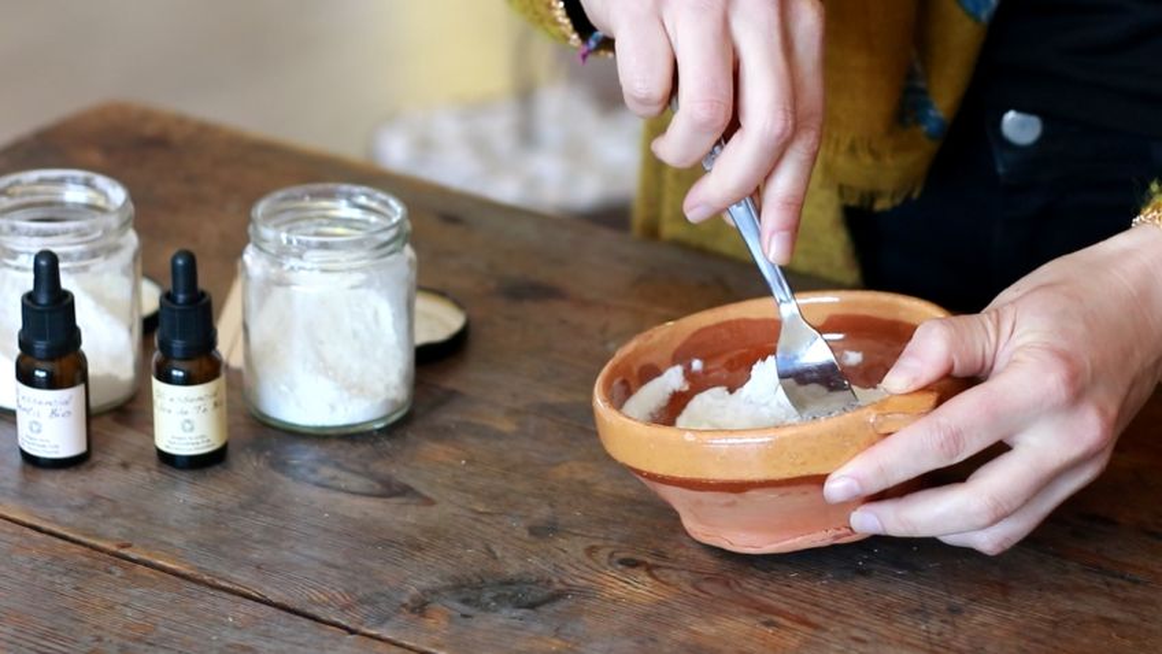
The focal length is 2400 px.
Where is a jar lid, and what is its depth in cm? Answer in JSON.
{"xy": [439, 325], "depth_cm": 107.5}
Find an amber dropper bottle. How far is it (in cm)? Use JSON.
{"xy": [187, 376], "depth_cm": 93.4}
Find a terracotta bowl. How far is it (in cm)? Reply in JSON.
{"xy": [761, 461], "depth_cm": 86.0}
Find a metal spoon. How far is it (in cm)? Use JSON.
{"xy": [795, 332], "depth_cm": 93.5}
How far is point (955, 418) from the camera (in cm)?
86.0
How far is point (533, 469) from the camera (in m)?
0.97
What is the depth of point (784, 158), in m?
0.91
